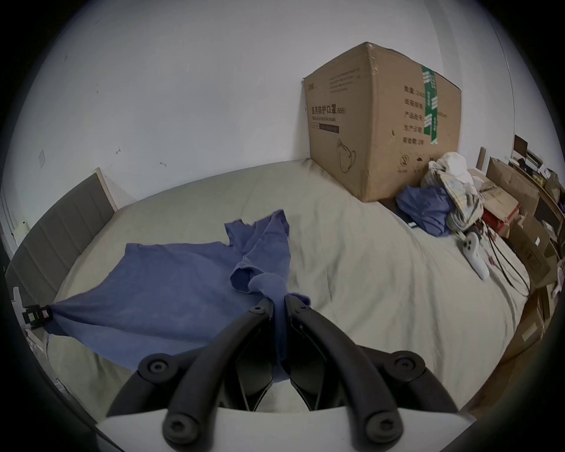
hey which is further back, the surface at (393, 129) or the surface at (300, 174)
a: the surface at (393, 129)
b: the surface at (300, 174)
b: the surface at (300, 174)

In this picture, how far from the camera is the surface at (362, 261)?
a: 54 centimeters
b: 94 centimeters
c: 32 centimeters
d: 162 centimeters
c: 32 centimeters

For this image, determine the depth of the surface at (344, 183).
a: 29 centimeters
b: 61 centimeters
b: 61 centimeters

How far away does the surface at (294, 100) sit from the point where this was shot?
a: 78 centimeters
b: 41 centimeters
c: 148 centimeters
a: 78 centimeters

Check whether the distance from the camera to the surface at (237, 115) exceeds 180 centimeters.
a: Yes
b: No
b: No

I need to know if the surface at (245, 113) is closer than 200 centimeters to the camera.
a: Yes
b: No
a: Yes

